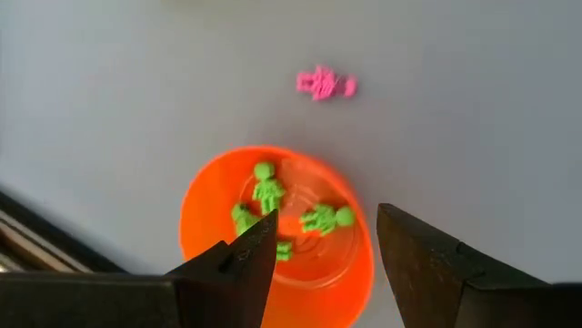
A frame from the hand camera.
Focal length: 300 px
Q1. Distance, point [235, 255] to the orange bowl at [205, 205]? Report lengths in cm. Number only.
A1. 11.9

Q2. Which is the far one, the orange bowl at [205, 205] or point [36, 63]?
A2. point [36, 63]

Q3. Report the depth value at point [235, 255]. Report lengths in cm. Number only.
A3. 6.8

